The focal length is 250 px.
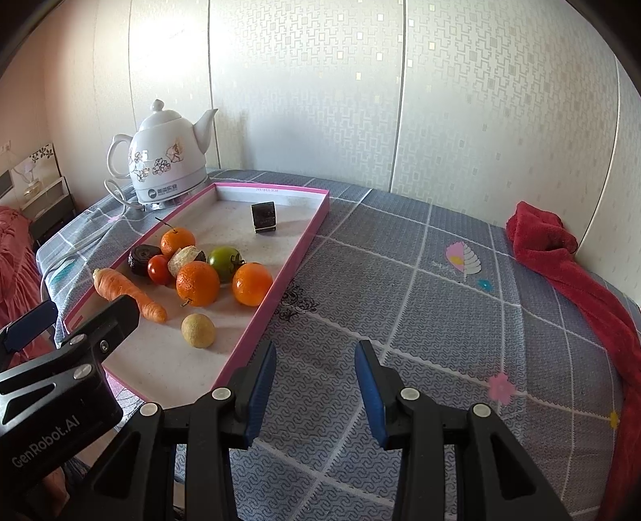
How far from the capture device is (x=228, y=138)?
47.3 cm

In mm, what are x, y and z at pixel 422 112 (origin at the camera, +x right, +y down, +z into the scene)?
(154, -227, 308)

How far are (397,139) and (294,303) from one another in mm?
307

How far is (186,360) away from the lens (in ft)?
0.511

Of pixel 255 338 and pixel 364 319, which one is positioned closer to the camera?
pixel 255 338

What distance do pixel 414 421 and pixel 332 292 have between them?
0.161 metres

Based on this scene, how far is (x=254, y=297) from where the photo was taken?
0.604 ft

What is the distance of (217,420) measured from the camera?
5.8cm

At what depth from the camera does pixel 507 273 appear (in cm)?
24.4

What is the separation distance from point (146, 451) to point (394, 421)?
0.075 m

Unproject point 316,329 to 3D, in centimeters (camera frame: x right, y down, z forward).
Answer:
(-0.3, 5.3, 18.5)

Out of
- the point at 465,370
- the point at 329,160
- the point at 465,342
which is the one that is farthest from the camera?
the point at 329,160

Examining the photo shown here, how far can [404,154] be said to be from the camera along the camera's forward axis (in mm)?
360

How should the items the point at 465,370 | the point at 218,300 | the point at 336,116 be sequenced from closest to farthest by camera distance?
1. the point at 465,370
2. the point at 218,300
3. the point at 336,116

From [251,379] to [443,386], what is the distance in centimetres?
13.8

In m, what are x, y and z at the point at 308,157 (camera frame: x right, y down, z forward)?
(-0.021, -0.191, 0.433)

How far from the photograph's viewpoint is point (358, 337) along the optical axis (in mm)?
181

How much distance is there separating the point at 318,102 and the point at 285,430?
1.450 feet

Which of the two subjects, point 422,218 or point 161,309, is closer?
point 161,309

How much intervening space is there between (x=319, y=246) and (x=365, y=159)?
214 millimetres

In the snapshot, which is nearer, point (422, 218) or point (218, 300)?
point (218, 300)

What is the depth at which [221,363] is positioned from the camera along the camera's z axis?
0.517 feet

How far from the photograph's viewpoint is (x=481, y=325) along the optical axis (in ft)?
0.614
